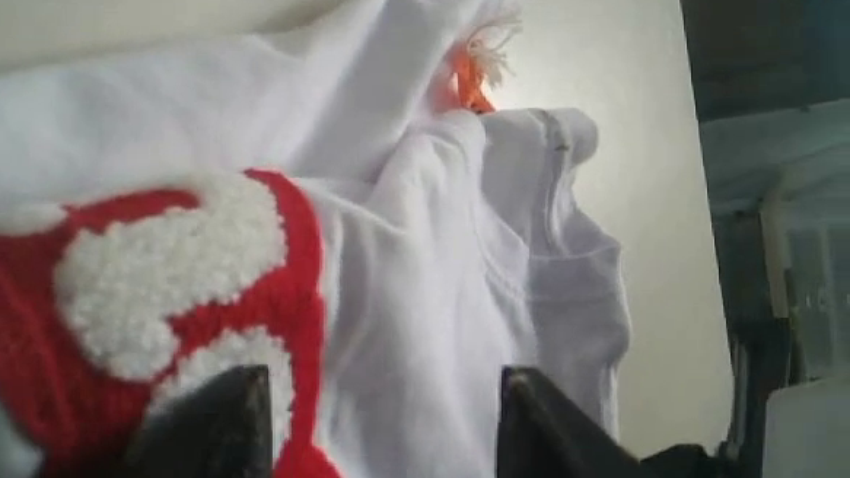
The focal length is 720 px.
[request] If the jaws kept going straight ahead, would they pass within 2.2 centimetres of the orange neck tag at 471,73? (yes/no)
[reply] No
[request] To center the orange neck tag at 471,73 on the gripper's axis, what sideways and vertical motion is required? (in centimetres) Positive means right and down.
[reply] [3.0, -3.4]
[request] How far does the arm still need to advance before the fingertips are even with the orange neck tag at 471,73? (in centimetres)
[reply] 15.1
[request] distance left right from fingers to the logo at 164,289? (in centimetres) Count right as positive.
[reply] -3.2
